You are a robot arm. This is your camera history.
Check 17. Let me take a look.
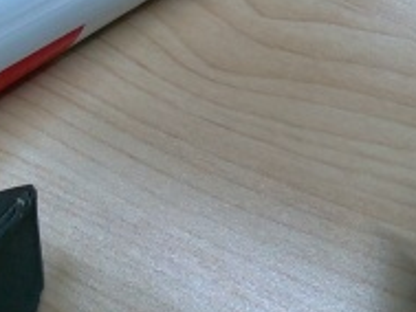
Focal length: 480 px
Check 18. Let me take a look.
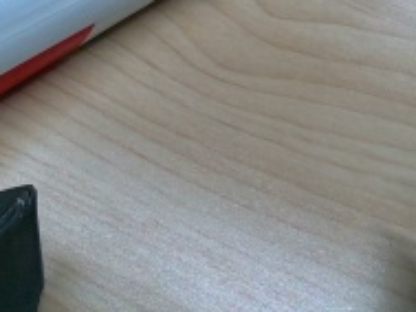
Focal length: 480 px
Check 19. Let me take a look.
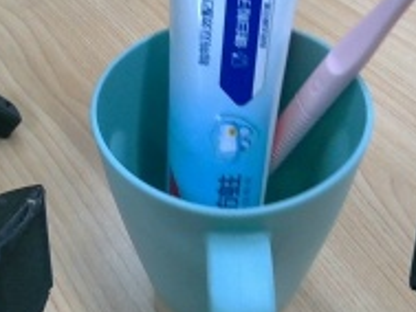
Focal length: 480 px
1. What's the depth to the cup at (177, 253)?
approximately 14.5 cm
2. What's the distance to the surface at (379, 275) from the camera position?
approximately 21.7 cm
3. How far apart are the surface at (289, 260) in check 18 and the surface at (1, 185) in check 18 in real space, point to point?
approximately 7.0 cm
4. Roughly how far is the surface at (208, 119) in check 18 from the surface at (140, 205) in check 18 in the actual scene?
approximately 2.9 cm
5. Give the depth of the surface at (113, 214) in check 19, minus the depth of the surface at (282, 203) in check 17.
13.0 cm
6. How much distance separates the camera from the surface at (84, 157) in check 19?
approximately 26.9 cm
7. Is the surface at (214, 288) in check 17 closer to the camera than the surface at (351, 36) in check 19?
yes
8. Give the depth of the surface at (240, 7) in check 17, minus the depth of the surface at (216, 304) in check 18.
4.6 cm
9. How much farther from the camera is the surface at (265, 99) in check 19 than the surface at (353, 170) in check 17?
3.5 cm
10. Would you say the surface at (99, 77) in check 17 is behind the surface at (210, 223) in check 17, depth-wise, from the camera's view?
yes
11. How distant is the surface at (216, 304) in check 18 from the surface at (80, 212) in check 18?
approximately 3.8 cm
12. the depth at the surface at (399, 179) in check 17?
approximately 11.6 cm
